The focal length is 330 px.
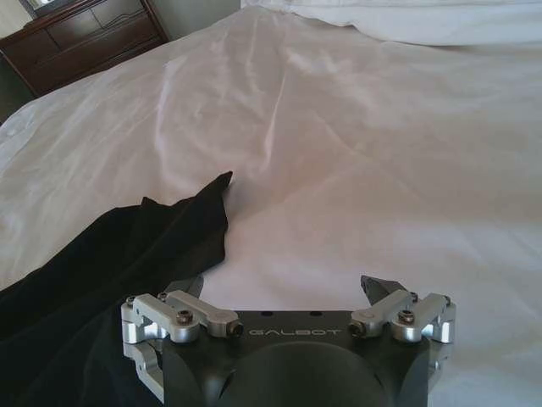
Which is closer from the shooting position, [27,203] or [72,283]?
[72,283]

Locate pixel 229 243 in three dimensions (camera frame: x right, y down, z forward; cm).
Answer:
(-3.7, 3.8, 33.1)

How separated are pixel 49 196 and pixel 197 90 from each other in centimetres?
33.3

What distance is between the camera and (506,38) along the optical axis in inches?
15.10

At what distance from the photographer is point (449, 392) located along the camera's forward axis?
0.174 meters

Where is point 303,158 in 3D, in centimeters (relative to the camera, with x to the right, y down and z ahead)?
(4.2, -5.5, 38.9)

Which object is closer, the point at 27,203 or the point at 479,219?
the point at 479,219

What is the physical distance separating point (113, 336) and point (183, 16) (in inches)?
127.25

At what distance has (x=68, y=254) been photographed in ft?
1.250

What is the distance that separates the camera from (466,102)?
0.346 m

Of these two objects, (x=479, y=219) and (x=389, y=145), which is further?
(x=389, y=145)

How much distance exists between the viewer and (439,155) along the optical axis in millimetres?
299

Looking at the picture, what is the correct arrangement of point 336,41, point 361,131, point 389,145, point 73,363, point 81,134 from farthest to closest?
point 81,134 > point 336,41 > point 361,131 > point 389,145 > point 73,363

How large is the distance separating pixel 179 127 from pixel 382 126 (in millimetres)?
349

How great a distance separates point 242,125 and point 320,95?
124 millimetres

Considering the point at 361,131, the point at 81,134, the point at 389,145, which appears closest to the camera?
the point at 389,145

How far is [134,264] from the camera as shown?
34.9 cm

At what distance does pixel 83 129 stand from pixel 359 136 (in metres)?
0.675

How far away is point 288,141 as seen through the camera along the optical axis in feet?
1.406

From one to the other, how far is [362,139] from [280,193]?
4.41 inches

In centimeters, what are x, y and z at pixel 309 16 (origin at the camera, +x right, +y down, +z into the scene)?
(9.9, -44.7, 77.6)

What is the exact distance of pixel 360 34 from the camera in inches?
24.25

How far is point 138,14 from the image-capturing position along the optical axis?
244.8 cm
